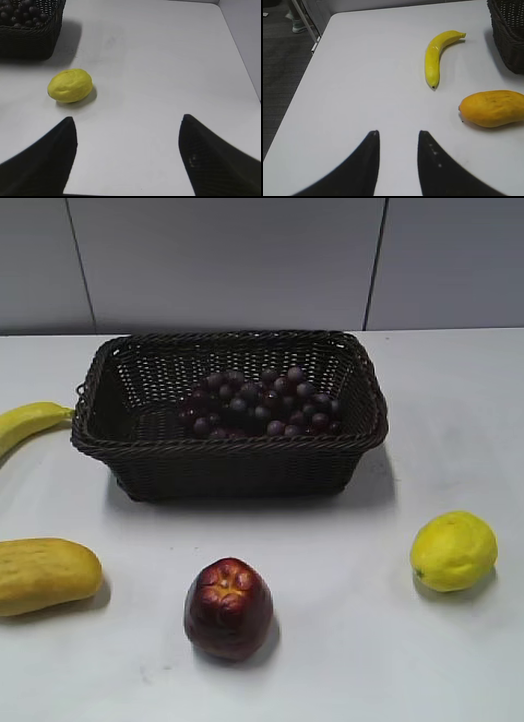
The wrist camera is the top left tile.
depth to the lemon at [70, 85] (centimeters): 36
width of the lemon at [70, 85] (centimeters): 8
